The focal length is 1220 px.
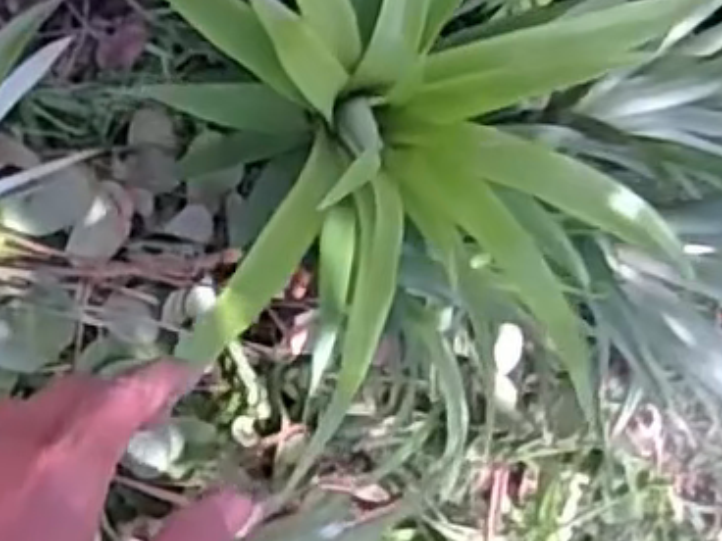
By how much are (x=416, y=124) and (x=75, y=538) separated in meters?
0.413

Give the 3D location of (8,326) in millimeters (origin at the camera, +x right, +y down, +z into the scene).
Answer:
(-219, 35, 742)

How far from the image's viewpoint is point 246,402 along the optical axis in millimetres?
866

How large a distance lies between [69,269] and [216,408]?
16.5 cm

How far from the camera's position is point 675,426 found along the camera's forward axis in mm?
1147

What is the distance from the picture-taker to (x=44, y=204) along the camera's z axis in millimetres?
741

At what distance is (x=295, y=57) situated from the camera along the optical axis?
0.617 m

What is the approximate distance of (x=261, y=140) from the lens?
789 mm

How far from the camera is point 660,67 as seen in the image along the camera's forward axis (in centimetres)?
83.9

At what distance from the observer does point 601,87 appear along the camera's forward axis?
85.0cm

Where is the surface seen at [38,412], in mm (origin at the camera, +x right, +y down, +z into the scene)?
(-105, 46, 387)

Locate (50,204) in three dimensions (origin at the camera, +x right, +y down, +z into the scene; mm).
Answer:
(-194, -41, 743)

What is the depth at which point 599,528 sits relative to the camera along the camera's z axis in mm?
1203

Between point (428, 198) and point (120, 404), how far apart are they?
363 millimetres

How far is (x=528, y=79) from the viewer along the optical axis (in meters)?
0.719

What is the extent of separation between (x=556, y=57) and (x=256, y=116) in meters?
0.194
